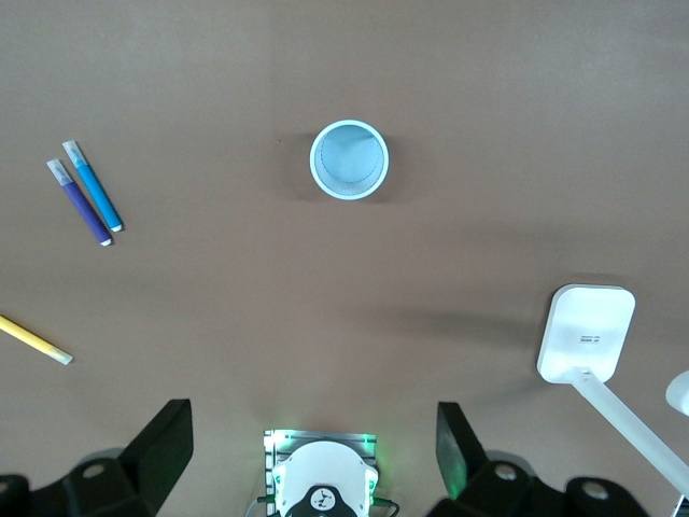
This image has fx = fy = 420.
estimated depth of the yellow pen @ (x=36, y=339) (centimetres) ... 66.6
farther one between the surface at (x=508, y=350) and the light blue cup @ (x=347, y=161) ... surface at (x=508, y=350)
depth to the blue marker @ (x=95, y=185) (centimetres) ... 58.2
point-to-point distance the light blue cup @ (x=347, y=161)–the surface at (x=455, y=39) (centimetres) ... 20.3
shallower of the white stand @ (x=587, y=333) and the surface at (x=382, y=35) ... surface at (x=382, y=35)
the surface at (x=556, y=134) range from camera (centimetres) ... 55.5
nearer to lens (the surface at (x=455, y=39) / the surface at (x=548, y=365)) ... surface at (x=455, y=39)
